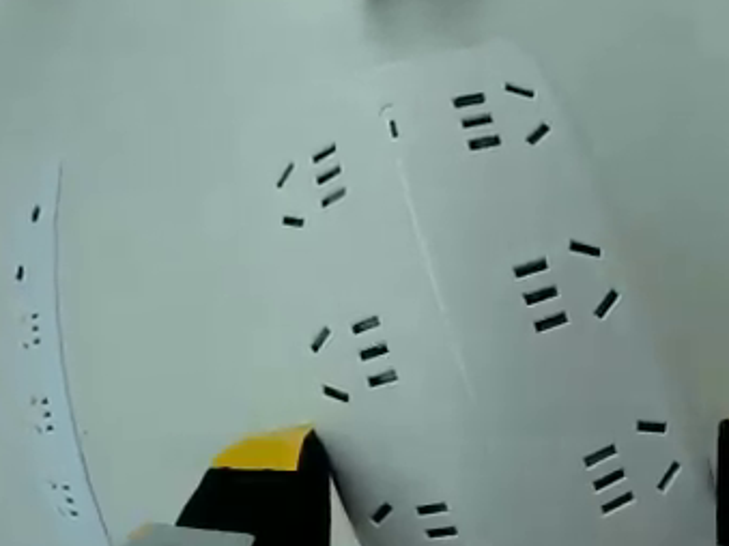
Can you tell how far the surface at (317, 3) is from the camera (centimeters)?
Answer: Estimated at 16.8 cm.
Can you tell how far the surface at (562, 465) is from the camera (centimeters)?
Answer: Estimated at 8.2 cm.
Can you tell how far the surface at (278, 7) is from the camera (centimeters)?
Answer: Estimated at 17.5 cm.
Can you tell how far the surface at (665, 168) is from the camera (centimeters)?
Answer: Estimated at 11.4 cm.
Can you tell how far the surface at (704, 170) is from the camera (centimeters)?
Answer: Estimated at 10.9 cm.
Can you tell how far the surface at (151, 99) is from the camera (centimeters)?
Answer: Estimated at 19.0 cm.
